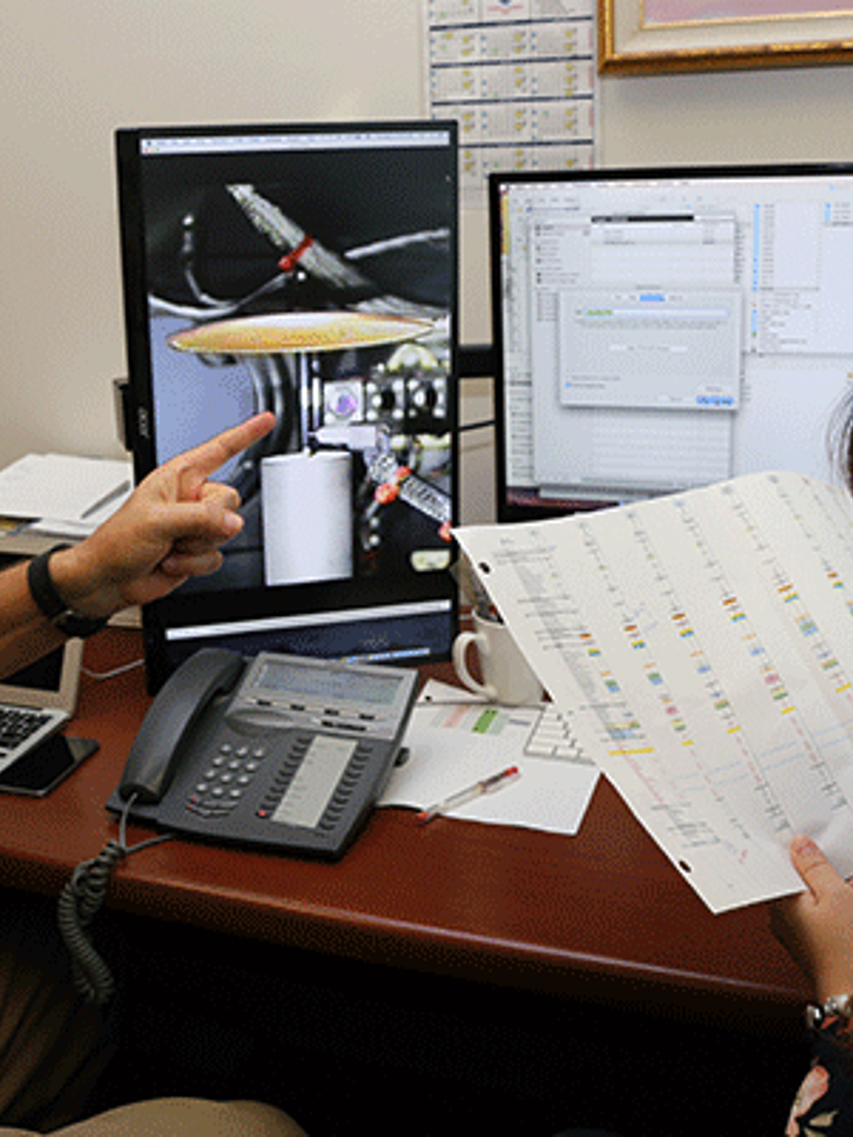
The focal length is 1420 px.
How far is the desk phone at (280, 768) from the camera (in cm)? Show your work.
Edge pixels: (140, 725), (398, 764)
True size parallel to the image plane: about 23.5 cm
Size in pixels = sqrt((398 - 140)^2 + (764 - 725)^2) = 261 px
Distance from the camera = focal length * true size / size in pixels = 1420 * 23.5 / 261 = 127.9 cm
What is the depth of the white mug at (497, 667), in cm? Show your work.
Edge pixels: (473, 615), (529, 706)
True size parallel to the image plane: about 10.7 cm
Size in pixels = sqrt((529 - 473)^2 + (706 - 615)^2) = 107 px
Distance from the camera = focal length * true size / size in pixels = 1420 * 10.7 / 107 = 142.0 cm
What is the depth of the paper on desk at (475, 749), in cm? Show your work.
Edge pixels: (404, 739), (595, 789)
True size parallel to the image plane: about 18.1 cm
Size in pixels = sqrt((595 - 404)^2 + (789 - 739)^2) = 197 px
Distance from the camera = focal length * true size / size in pixels = 1420 * 18.1 / 197 = 130.5 cm
